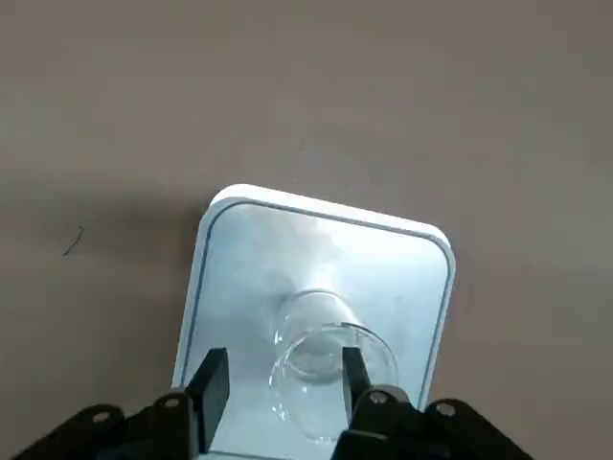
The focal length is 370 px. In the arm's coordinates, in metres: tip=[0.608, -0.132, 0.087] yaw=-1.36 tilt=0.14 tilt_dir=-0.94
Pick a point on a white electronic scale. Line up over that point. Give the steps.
White electronic scale: pixel (249, 248)
Going straight down, the gripper lands at: (282, 331)
Offset right in the picture ≈ -0.016 m
Offset up in the picture ≈ 0.043 m
Picture right, in the arm's axes = (cos(yaw), sin(yaw)) = (cos(-1.36), sin(-1.36)) = (0.209, -0.978)
Picture up, in the arm's axes = (-sin(yaw), cos(yaw)) = (0.978, 0.209)
Move = offset right * picture right + offset up * picture up = -0.016 * (0.209, -0.978) + 0.043 * (0.978, 0.209) = (0.039, 0.025) m
Goal = tip + move = (0.608, -0.132) + (0.039, 0.025) = (0.647, -0.107) m
Length of the move = sqrt(0.039^2 + 0.025^2) = 0.046 m
Already lined up (within 0.02 m)? 0.046 >= 0.02, so no
